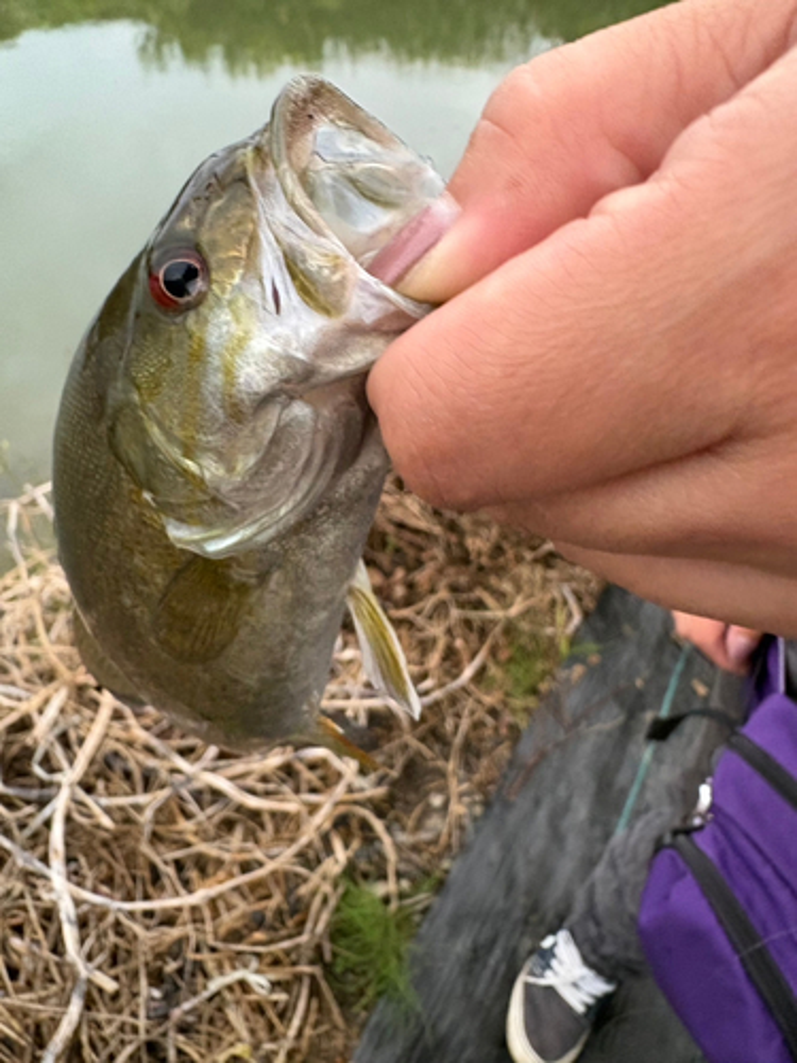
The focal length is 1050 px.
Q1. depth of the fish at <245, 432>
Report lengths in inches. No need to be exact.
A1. It's about 6 inches away.

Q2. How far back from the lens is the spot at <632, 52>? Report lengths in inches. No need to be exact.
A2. Estimated at 5 inches.

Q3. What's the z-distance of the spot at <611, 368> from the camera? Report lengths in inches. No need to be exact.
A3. Its depth is about 4 inches.

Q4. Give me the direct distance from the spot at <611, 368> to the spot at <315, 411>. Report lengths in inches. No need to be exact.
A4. Estimated: 2 inches.

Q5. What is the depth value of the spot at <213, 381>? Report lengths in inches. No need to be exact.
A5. It's about 6 inches away.

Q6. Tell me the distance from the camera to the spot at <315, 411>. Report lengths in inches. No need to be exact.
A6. About 6 inches from the camera.

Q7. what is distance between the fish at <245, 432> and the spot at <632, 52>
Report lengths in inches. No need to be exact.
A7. My estimate is 3 inches.

